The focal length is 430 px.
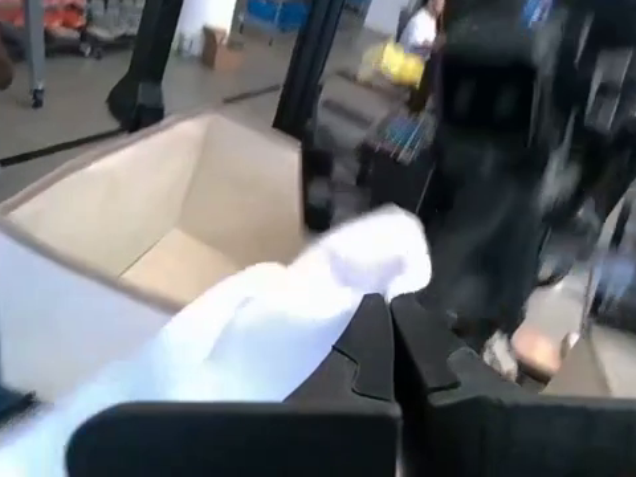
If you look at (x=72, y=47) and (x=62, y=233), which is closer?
(x=62, y=233)

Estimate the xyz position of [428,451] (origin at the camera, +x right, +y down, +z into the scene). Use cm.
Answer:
(1.7, 3.3, 6.7)

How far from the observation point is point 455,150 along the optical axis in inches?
7.72

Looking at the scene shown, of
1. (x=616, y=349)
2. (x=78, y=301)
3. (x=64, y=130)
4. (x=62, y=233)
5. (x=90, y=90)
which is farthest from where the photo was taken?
(x=90, y=90)

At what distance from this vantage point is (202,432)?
35 mm

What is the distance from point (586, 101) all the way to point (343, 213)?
0.426 feet

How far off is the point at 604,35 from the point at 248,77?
391.5cm

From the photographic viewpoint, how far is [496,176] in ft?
0.62

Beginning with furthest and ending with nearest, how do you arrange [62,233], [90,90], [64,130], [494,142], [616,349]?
[90,90] → [64,130] → [616,349] → [62,233] → [494,142]

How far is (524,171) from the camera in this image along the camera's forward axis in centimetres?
18.8

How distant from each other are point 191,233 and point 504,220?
49.6cm

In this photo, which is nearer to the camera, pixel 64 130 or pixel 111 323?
pixel 111 323

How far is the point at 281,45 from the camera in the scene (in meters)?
4.77

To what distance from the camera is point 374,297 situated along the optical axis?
10.1 centimetres

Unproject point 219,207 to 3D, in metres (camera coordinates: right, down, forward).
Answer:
(-0.128, -0.041, 0.567)

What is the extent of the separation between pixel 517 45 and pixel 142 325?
0.27 m

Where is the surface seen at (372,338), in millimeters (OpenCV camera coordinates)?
(10, 18, 79)

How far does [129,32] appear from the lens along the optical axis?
3.41m

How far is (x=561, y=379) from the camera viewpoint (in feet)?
1.51

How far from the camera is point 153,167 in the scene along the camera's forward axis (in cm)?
44.9

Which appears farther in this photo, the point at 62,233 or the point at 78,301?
the point at 62,233

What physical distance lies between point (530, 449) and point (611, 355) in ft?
1.74

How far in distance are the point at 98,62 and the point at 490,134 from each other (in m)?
3.79
